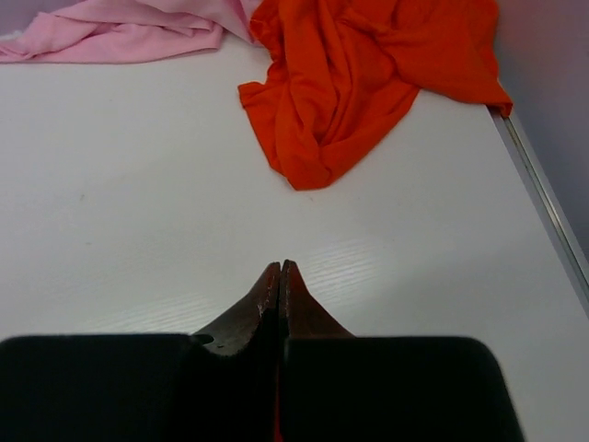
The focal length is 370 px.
Is the camera more than 60 cm away from the orange t-shirt at (369, 74)? (yes/no)
Answer: No
Is the camera more than 70 cm away from the point at (378, 320)? (yes/no)
Answer: No
Is the camera more than 18 cm away from the point at (160, 155)? (yes/no)
Answer: Yes
Is the camera more than 20 cm away from the point at (11, 244)? (yes/no)
Answer: Yes
Is the camera more than 20 cm away from the point at (82, 130)? (yes/no)
Answer: Yes
